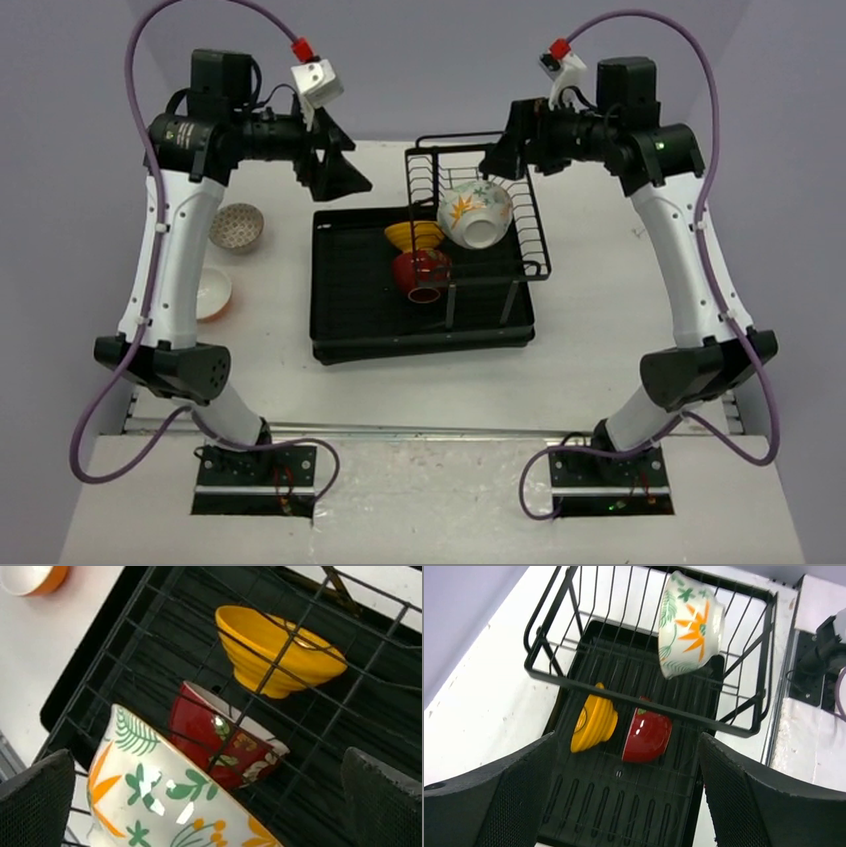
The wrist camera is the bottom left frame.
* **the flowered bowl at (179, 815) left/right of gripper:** left
